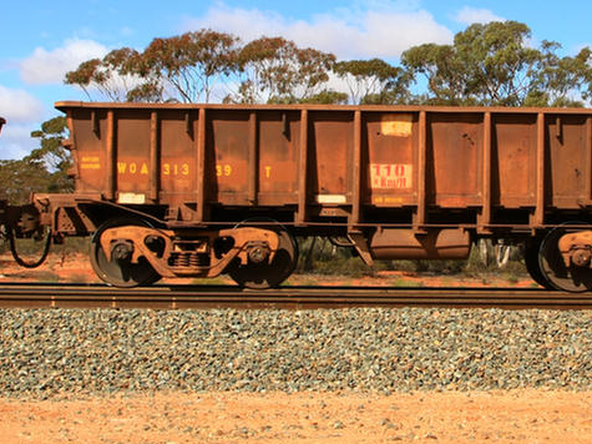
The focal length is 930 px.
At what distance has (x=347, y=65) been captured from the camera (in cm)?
4225

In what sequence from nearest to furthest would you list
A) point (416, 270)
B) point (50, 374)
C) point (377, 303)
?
point (50, 374)
point (377, 303)
point (416, 270)

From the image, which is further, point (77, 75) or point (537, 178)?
point (77, 75)

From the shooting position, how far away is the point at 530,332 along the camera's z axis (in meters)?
10.0

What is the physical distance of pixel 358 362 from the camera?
30.7 feet

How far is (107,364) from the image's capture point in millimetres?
9483

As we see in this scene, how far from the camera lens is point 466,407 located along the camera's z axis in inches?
318

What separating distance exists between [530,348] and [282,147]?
18.8 ft

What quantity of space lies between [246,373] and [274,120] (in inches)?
224

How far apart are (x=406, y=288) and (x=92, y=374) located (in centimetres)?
601

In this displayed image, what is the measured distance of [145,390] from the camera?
8.96m

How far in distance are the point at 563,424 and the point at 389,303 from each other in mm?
5070

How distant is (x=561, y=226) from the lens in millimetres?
13341

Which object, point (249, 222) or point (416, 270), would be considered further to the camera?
point (416, 270)

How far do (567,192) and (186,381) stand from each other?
22.9ft

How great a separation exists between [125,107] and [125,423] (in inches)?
289

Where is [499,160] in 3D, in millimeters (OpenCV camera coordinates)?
(3043, -923, 13623)

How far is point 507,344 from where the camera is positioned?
31.7 ft

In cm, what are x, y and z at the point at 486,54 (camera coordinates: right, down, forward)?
(839, -740, 3993)

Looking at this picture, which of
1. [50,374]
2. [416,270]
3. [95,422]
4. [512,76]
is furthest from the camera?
[512,76]

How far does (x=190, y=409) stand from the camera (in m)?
8.22

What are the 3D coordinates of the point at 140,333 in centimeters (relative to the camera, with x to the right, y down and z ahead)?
(-166, 120, 1037)

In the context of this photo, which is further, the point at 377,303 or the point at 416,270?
the point at 416,270
